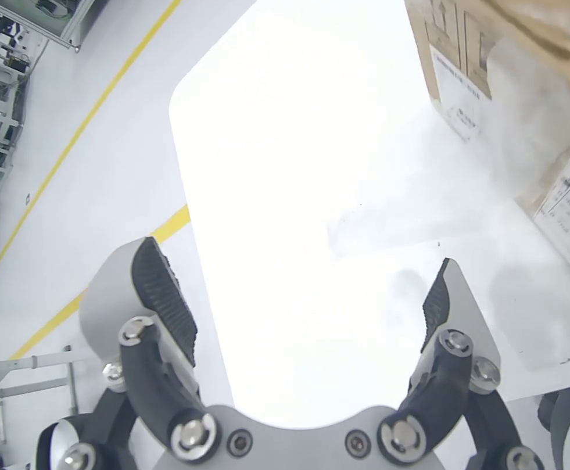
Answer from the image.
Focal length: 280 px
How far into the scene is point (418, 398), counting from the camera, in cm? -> Around 6.6 cm
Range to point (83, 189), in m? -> Around 2.194 m
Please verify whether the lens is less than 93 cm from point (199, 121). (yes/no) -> Yes
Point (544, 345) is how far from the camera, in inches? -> Around 7.5 in
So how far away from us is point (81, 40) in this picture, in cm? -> Around 278.6 cm
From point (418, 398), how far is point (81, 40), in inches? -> Around 155.6 in
